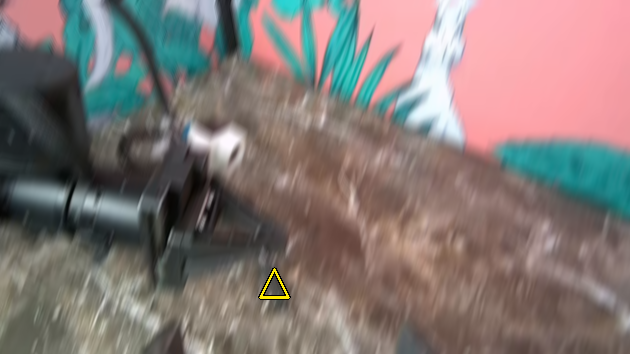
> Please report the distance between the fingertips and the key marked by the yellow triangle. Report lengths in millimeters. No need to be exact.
316
